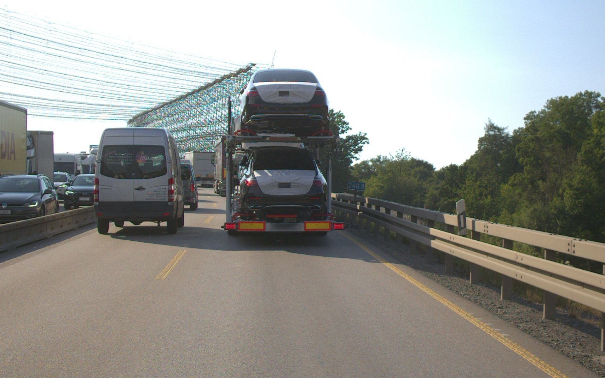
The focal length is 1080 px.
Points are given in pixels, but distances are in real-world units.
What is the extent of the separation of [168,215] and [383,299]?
1293 centimetres

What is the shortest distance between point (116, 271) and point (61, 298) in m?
3.90

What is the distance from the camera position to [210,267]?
1780 centimetres

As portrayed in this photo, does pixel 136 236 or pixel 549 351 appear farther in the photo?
pixel 136 236

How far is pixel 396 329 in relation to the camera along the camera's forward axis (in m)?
10.8

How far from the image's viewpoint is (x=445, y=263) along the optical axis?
2008 centimetres

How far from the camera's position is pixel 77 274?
1610 cm

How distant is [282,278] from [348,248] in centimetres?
647

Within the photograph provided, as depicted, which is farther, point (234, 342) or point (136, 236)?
point (136, 236)

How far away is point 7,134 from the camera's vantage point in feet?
121

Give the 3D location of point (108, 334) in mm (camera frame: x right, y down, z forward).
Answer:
(-1828, 1415, 10286)

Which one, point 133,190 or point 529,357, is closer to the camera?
point 529,357

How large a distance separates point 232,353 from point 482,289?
22.4 ft

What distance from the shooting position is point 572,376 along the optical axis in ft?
27.5

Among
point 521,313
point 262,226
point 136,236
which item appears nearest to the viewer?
point 521,313

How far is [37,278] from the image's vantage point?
50.8ft

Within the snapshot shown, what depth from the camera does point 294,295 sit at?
13850mm

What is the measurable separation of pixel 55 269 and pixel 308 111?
23.1 feet

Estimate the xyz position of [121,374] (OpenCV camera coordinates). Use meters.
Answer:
(-1.38, 1.45, 8.31)

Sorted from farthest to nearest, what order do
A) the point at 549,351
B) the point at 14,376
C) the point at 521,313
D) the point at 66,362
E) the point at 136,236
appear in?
the point at 136,236
the point at 521,313
the point at 549,351
the point at 66,362
the point at 14,376

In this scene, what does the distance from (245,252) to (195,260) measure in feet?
6.82

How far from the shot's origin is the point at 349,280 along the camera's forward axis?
623 inches

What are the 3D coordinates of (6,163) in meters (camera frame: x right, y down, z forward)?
(-9.99, -0.74, 36.70)
